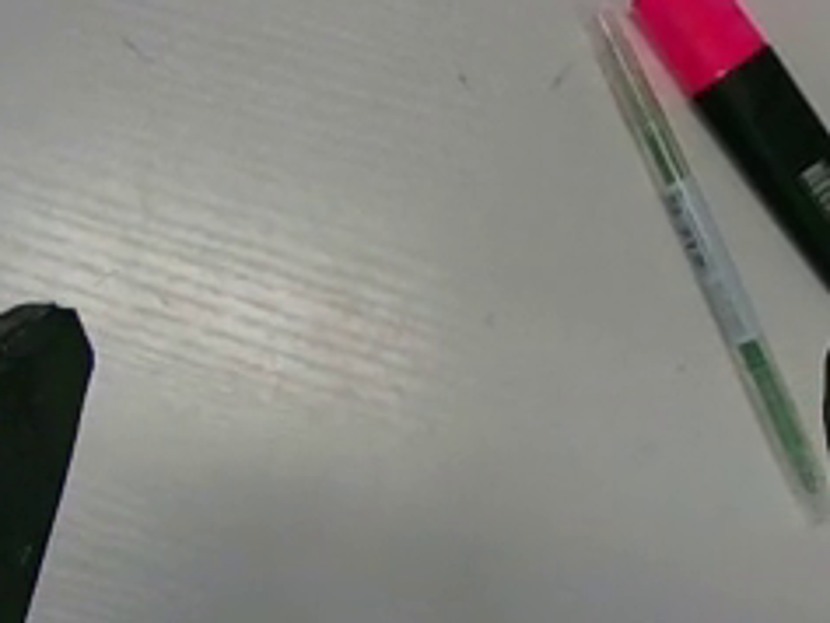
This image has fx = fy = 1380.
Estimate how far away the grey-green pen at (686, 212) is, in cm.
38.1
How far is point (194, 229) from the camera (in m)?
0.364
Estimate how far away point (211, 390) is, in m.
0.358
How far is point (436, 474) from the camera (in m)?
0.363
